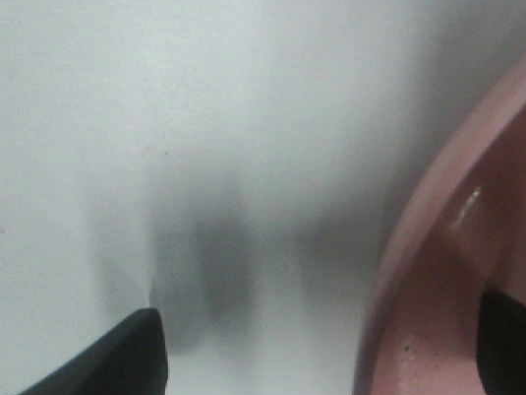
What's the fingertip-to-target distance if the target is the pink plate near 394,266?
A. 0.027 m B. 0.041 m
A.
